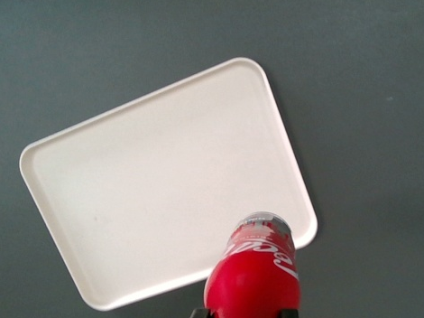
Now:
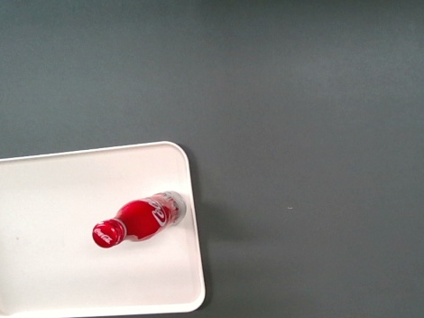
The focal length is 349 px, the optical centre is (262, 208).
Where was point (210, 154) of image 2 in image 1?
[287, 62]
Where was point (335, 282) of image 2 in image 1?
out of view
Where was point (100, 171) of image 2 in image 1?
[168, 116]
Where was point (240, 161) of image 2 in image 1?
[322, 60]
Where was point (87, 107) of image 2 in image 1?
[136, 48]
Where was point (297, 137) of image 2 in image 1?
[380, 14]
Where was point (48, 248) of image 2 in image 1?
[131, 220]
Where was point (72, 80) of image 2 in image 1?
[113, 22]
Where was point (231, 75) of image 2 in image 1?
out of view
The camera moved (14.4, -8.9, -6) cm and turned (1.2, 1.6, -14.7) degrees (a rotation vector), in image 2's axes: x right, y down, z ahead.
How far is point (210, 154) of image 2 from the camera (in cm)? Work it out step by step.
Match in image 1: (287, 62)
Lens distortion: small
Without the rotation = (287, 62) rotated by (-1.2, -1.6, 14.7) degrees = (312, 81)
Shift in x = 312 - 210 = 102 px
Pixels from centre = 312 - 262 = 50 px
Depth = (focal length * move right - pixels from centre * move ahead) / shift = (349 * 14.4 - 50 * (-6)) / 102 = (5025.6 - (-300)) / 102 = 5325.6 / 102 = 52.2 cm
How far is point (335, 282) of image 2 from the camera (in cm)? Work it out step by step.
Match in image 1: out of view, so can't triangulate
Depth: about 53.5 cm
